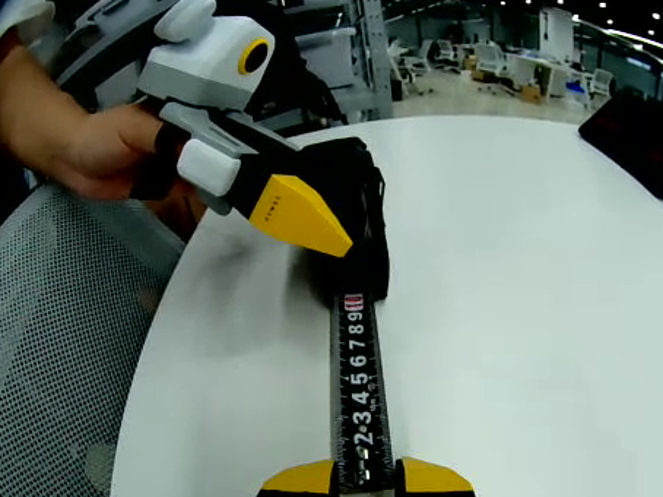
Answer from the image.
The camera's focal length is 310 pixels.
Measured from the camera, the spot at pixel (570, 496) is 7.1 cm away.
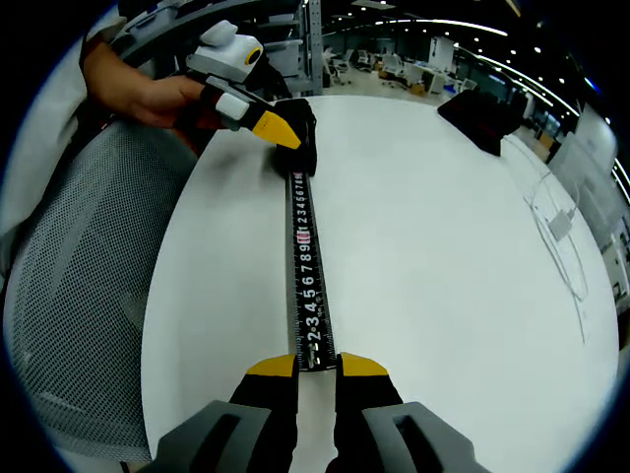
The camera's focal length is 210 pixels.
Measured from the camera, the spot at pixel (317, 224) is 19.5 cm away.
